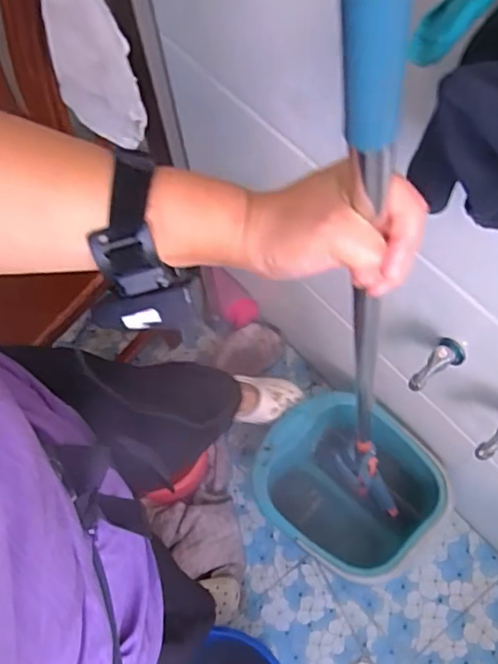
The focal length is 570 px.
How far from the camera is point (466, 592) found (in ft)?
3.639

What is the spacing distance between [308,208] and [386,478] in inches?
36.47

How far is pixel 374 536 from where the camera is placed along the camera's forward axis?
1114 mm

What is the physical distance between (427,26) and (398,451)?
863 millimetres

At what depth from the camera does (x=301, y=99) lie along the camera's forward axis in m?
0.856

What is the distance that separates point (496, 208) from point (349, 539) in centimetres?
83.7

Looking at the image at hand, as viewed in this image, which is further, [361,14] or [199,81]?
[199,81]

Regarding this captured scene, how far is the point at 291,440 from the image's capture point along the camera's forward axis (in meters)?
1.143

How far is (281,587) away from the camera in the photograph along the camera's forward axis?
3.739 feet

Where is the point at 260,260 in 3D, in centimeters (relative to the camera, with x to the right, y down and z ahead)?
(0.7, -3.5, 34.6)

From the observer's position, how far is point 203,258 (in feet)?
1.185

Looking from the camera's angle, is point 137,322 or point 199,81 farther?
point 199,81

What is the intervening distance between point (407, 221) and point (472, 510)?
978 millimetres

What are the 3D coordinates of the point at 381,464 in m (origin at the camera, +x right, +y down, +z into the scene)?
(0.277, 0.287, 1.150)

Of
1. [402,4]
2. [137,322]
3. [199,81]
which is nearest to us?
[402,4]

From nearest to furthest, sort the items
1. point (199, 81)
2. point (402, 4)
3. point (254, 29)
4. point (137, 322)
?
point (402, 4) < point (137, 322) < point (254, 29) < point (199, 81)

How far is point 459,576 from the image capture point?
113.3 cm

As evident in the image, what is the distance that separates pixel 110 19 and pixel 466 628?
118.3cm

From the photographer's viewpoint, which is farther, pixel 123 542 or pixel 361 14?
pixel 123 542

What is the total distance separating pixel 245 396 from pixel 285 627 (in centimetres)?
50.2

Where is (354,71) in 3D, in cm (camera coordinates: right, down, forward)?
(4.0, -9.2, 24.3)

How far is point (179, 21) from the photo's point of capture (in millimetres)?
991

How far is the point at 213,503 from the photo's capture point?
3.825ft
